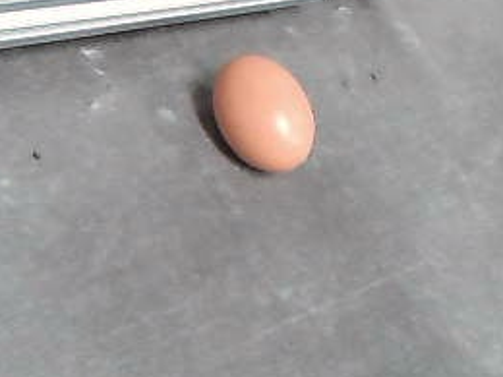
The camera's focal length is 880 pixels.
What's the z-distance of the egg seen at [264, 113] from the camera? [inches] Its depth is about 15.9 in.
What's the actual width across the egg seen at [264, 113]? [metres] 0.048 m, roughly.
